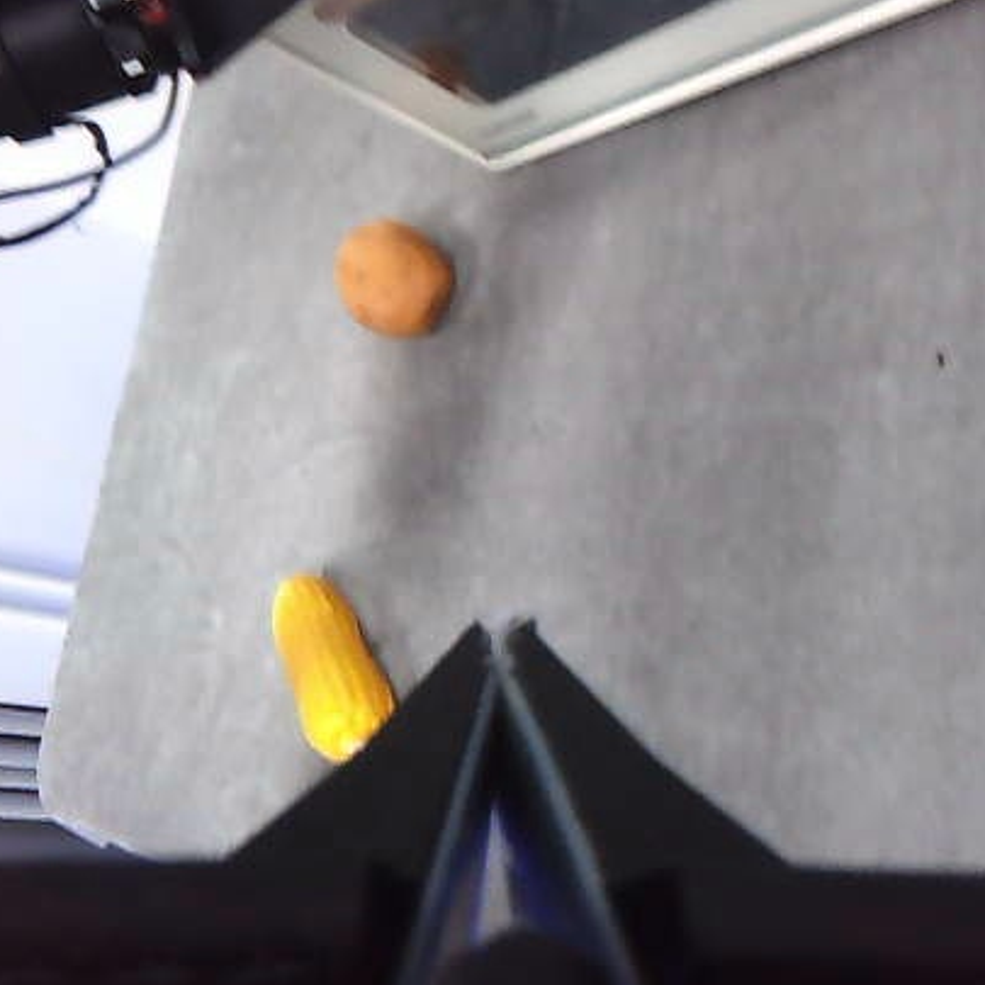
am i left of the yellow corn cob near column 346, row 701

Nope.

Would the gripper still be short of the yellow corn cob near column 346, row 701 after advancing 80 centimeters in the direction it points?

Nope.

